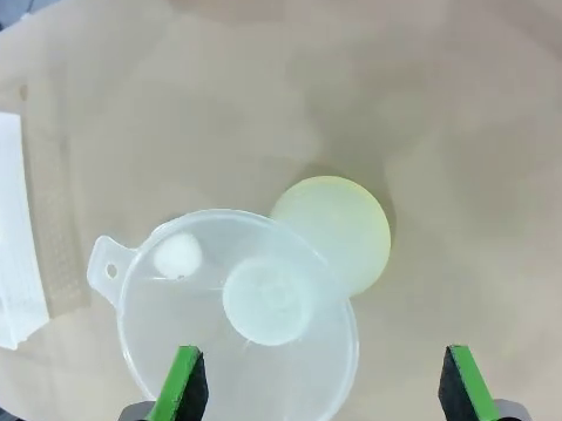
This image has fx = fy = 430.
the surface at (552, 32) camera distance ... 10.9 in
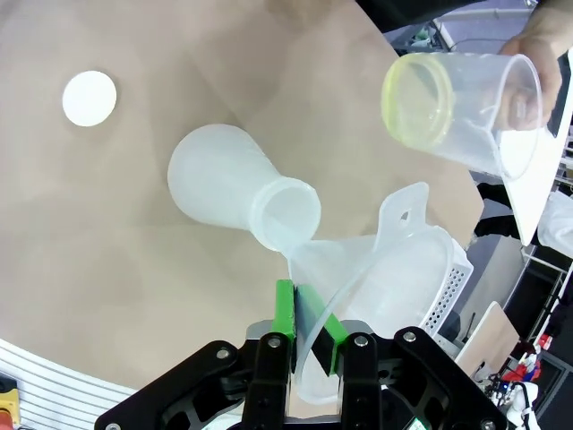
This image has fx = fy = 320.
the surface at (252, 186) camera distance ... 7.8 in
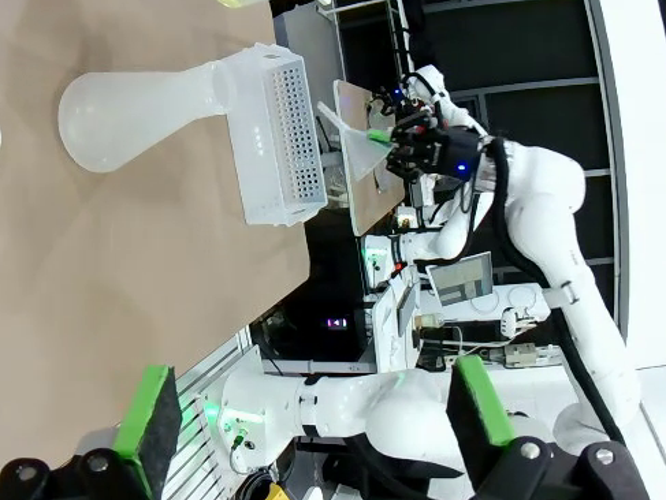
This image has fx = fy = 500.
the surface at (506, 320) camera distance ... 116.8 in
